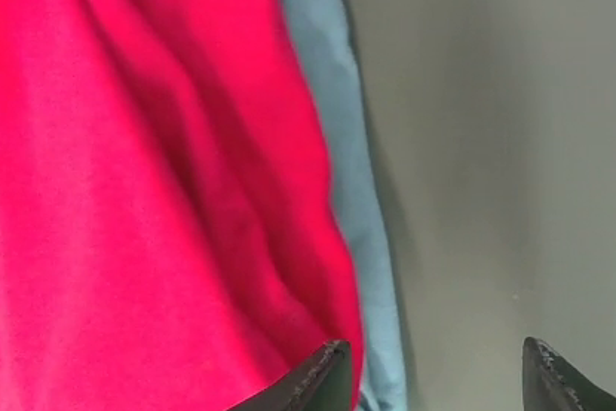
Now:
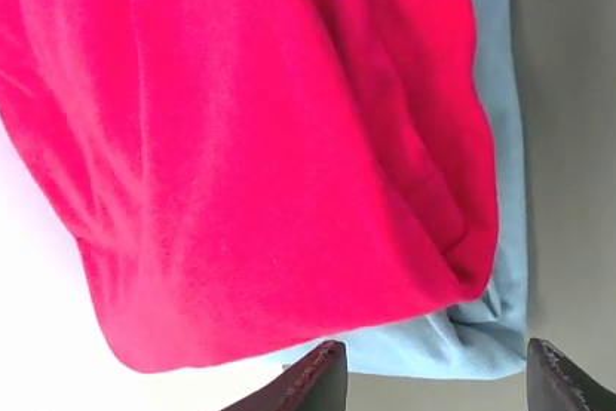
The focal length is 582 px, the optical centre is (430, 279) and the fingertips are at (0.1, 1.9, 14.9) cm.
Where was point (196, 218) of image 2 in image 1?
[59, 361]
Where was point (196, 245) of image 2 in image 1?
[60, 387]
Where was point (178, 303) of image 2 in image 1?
out of view
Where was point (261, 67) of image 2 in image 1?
[117, 216]
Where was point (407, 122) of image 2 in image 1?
[267, 259]
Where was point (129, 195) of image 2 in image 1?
out of view
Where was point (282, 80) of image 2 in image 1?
[139, 229]
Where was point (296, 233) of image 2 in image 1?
[162, 374]
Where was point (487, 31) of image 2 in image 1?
[345, 155]
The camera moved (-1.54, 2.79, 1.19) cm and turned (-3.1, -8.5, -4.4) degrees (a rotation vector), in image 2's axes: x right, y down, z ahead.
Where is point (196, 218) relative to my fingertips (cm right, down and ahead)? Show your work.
Match in image 1: (59, 361)
Lens distortion: small
Corrected for the turn = (59, 361) rotated by (3.1, 8.5, 4.4) degrees = (169, 301)
Parallax in y = 301 − 218 = 83 px
Pixels from centre = 301 − 279 = 22 px
Depth = (focal length × move down − pixels from centre × move ahead) / parallax = (582 × 2.79 − 22 × 1.19) / 83 = (1623.78 − 26.18) / 83 = 1597.6 / 83 = 19.2 cm
Right of the camera = (x − centre x) × depth / focal length = (196 − 430) × 19.2 / 582 = -7.7 cm
Down from the camera = (y − centre y) × depth / focal length = (218 − 279) × 19.2 / 582 = -2.0 cm
Offset = (right, down, depth) − fingertips = (-7.7, -2.0, 19.2) − (0.1, 1.9, 14.9) = (-7.8, -3.9, 4.3) cm
Would the fingertips close on that exact spot? no
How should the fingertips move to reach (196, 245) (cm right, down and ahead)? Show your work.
Match in image 1: (60, 387)
Lens distortion: small
Corrected for the turn = (60, 387) rotated by (3.1, 8.5, 4.4) degrees = (168, 325)
Parallax in y = 325 − 245 = 80 px
Pixels from centre = 325 − 279 = 46 px
Depth = (focal length × move down − pixels from centre × move ahead) / parallax = (582 × 2.79 − 46 × 1.19) / 80 = (1623.78 − 54.74) / 80 = 1569.04 / 80 = 19.6 cm
Right of the camera = (x − centre x) × depth / focal length = (196 − 430) × 19.6 / 582 = -7.9 cm
Down from the camera = (y − centre y) × depth / focal length = (245 − 279) × 19.6 / 582 = -1.1 cm
Offset = (right, down, depth) − fingertips = (-7.9, -1.1, 19.6) − (0.1, 1.9, 14.9) = (-8.0, -3.0, 4.7) cm
Would the fingertips close on that exact spot? no
